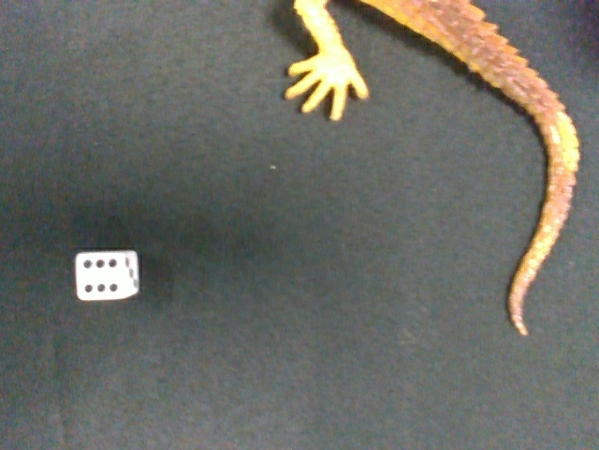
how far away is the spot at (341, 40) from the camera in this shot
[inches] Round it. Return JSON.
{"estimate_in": 8}
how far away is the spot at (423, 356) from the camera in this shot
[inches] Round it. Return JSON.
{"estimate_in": 8}
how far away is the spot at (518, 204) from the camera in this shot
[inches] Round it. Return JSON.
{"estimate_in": 8}
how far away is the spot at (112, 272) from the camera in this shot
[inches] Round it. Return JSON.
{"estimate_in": 8}
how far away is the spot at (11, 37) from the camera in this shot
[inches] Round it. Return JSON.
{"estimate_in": 8}
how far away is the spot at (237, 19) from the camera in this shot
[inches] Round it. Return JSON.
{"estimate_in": 8}
